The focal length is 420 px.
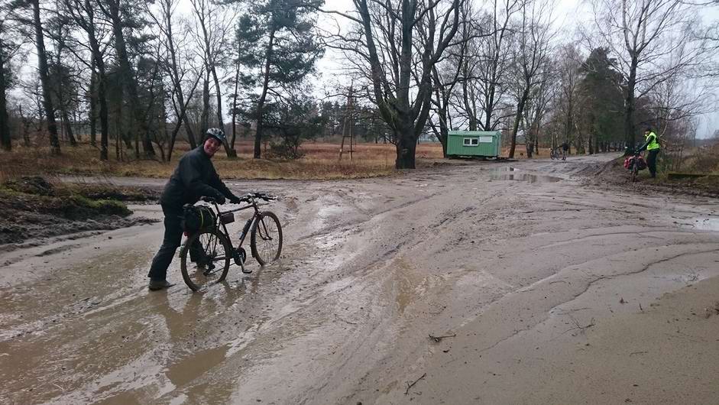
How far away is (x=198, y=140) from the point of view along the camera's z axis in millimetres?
38438

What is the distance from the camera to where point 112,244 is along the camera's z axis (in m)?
6.93

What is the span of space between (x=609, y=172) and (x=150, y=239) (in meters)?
18.0

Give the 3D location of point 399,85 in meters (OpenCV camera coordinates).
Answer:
(2.16, -6.27, 22.58)

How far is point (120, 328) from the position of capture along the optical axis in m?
3.99

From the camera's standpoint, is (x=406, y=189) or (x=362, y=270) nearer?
(x=362, y=270)

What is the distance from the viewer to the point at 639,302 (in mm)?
4184

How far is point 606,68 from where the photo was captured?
35.9 m

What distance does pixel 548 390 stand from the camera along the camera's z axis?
2.88 m

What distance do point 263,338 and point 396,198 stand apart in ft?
27.5

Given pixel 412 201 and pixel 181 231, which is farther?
pixel 412 201

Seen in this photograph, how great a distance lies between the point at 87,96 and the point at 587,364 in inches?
1136

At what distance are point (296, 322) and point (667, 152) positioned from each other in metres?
16.3

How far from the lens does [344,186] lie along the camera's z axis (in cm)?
1489

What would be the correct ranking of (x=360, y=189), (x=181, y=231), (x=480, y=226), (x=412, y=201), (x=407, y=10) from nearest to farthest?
(x=181, y=231), (x=480, y=226), (x=412, y=201), (x=360, y=189), (x=407, y=10)

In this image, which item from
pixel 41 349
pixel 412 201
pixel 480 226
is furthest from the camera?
pixel 412 201

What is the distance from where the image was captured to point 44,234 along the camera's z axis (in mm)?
6746

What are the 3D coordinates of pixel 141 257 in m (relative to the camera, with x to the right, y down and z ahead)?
(-3.23, 0.82, 6.26)

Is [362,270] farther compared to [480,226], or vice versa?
[480,226]

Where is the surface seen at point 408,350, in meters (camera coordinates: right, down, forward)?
(0.41, 1.23, 3.52)

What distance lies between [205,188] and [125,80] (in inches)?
1025

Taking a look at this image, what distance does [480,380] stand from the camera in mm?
3023

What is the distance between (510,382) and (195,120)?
4470 centimetres
